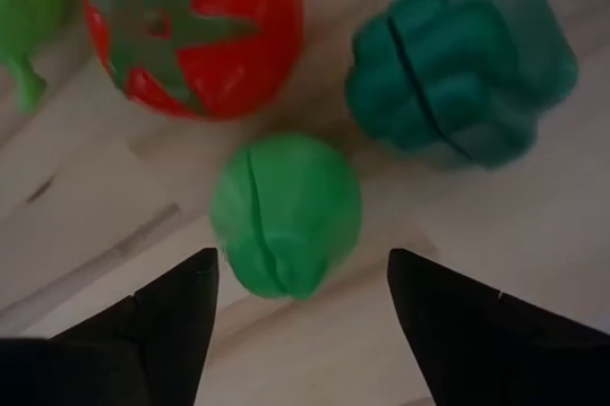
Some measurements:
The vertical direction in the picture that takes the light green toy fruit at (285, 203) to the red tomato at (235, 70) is up.
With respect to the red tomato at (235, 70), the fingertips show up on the right side of the frame.
